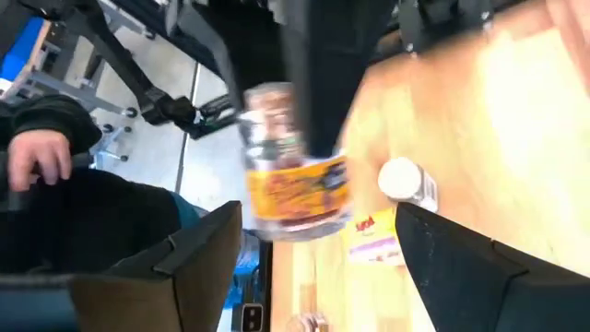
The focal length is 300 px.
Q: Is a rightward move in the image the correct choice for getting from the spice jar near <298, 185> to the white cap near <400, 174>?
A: yes
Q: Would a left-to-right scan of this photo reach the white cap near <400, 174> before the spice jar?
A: no
